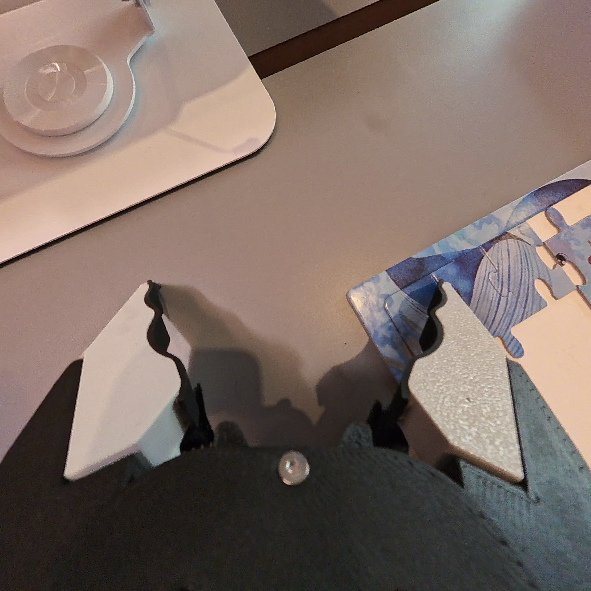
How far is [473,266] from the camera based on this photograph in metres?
0.14

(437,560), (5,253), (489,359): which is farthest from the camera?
(5,253)

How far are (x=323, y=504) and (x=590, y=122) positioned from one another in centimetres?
26.5

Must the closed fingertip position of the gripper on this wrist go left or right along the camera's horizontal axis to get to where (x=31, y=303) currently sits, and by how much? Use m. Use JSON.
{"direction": "left", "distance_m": 0.147}

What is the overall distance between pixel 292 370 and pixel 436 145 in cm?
16.5

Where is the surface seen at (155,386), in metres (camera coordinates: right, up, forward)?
(-0.039, -0.025, 0.070)

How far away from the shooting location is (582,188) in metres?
0.15

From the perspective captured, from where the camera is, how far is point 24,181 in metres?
0.15

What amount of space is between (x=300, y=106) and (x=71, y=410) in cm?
19.1

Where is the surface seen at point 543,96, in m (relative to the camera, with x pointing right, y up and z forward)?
(0.163, 0.131, 0.163)

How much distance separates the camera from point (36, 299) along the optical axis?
0.14m

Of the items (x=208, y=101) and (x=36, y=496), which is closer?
(x=36, y=496)

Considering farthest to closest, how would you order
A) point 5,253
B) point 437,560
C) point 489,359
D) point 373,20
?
1. point 373,20
2. point 5,253
3. point 489,359
4. point 437,560

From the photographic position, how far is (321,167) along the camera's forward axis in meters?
0.15

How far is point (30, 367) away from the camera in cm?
13.2

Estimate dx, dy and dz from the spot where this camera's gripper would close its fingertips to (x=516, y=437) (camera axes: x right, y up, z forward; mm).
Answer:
(51, -49, -94)

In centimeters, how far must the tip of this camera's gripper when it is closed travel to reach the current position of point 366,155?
8.5

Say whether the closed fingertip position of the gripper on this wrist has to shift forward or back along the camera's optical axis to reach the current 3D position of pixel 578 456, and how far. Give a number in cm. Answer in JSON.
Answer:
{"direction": "back", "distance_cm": 9.7}

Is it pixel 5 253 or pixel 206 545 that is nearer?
pixel 206 545

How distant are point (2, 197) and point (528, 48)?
349 mm

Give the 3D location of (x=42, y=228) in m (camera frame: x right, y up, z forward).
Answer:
(-0.144, 0.038, 0.141)

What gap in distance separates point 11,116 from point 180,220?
112 mm

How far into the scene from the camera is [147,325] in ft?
0.30

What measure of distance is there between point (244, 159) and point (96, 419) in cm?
15.0

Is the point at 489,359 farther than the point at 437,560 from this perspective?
Yes

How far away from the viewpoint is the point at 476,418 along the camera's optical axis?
62 millimetres

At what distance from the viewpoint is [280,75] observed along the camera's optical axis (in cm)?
16.6
